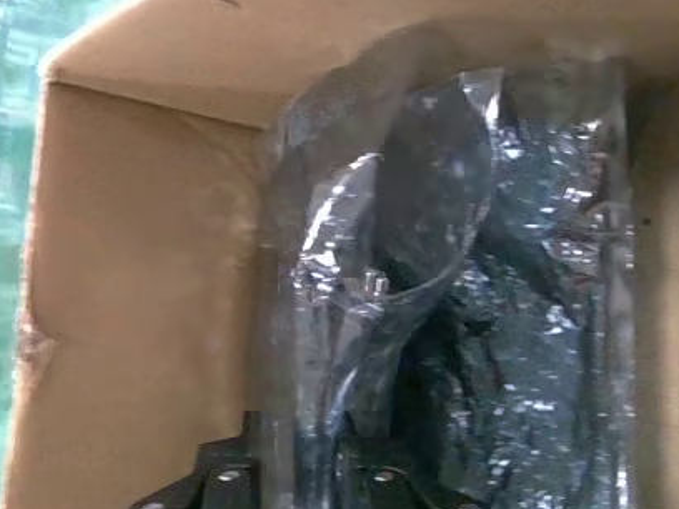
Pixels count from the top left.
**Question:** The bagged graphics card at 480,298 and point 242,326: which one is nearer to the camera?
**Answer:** The bagged graphics card at 480,298, by the look of it.

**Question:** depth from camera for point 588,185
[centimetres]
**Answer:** Its depth is about 21.7 centimetres.

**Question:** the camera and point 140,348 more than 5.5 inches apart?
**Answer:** yes

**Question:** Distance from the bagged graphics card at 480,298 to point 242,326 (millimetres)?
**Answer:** Around 124 millimetres, point to point.

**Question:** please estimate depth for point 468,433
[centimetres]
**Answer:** It's 23.5 centimetres away.

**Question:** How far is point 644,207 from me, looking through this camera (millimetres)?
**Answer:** I'd say 233 millimetres.

